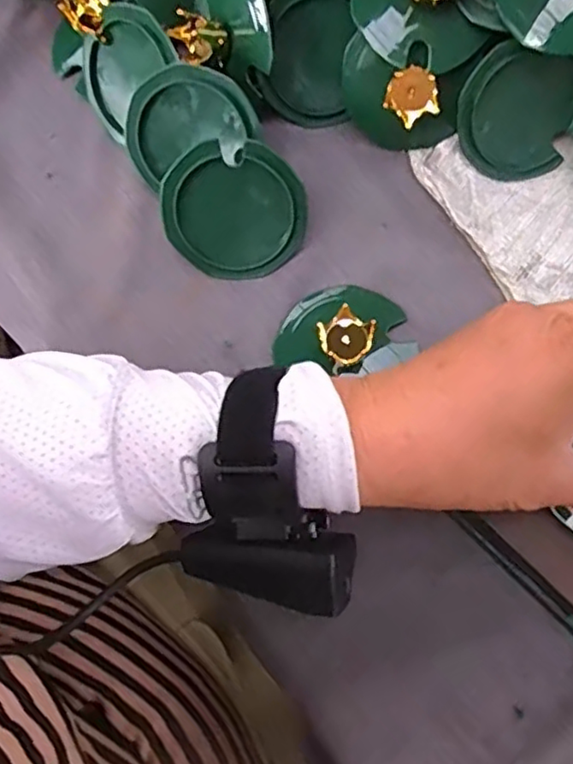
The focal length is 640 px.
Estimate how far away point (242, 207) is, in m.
0.333
